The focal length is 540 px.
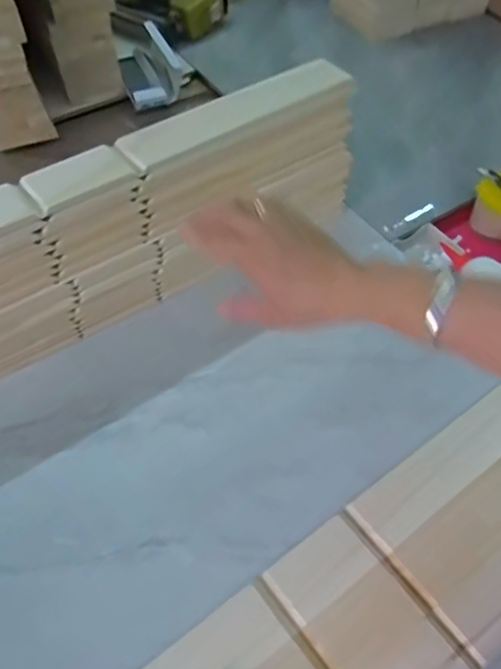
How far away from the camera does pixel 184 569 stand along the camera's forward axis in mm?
469

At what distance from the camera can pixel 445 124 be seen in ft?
2.828

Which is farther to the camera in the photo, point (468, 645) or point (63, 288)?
point (63, 288)

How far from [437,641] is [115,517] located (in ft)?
1.003

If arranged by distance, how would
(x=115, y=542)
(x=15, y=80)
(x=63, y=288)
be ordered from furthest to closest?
(x=15, y=80) > (x=63, y=288) > (x=115, y=542)

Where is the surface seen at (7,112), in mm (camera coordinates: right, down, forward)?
(-336, -303, 812)

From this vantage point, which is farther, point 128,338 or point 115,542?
point 128,338

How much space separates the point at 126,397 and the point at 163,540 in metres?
0.158

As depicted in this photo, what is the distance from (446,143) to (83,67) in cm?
55.9

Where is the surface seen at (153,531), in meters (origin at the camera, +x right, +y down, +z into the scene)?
(-0.090, 0.184, 0.490)

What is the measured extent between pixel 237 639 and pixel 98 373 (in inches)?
12.05

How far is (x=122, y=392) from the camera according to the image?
57.5cm

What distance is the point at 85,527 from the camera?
19.40 inches

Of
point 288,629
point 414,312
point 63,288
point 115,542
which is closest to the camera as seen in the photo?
point 414,312

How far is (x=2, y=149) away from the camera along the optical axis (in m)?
0.834

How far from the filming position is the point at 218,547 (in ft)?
1.563

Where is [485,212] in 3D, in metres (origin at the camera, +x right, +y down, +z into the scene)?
(0.317, -0.161, 0.726)

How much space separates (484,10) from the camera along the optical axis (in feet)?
3.624

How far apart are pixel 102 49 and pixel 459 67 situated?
0.607 meters

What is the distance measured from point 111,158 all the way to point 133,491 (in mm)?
323

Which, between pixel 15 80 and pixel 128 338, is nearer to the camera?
pixel 128 338

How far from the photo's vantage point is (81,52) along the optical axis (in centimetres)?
85.5

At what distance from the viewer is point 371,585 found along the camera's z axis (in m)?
0.442
